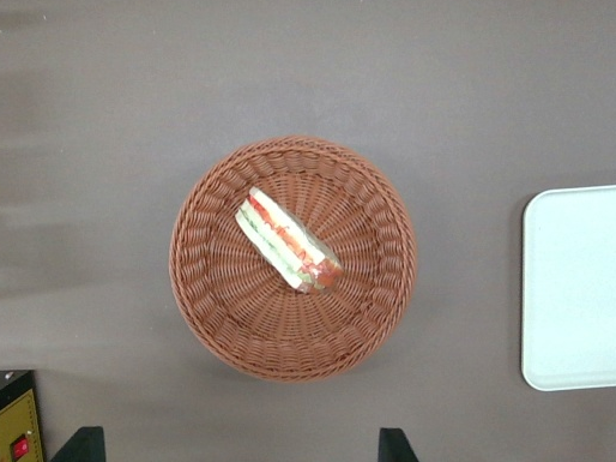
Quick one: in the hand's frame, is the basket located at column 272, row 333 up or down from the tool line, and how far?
83 millimetres down
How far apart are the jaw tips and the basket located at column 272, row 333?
roughly 448 millimetres
